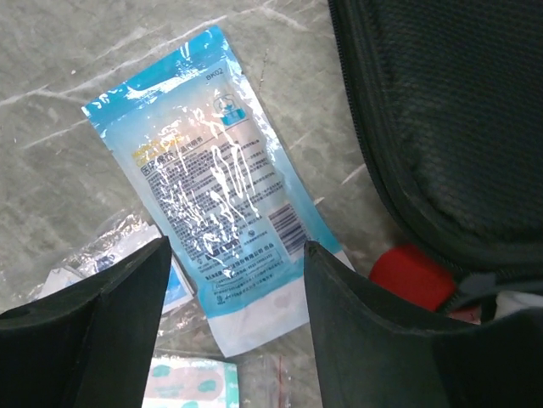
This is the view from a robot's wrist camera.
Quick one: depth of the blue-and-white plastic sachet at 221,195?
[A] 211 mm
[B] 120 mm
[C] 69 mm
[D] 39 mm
A

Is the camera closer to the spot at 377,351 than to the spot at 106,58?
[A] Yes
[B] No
A

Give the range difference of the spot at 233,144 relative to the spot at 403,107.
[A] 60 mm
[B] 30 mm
A

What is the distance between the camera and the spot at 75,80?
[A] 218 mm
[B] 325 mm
A

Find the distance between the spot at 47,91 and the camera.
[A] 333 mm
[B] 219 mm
B

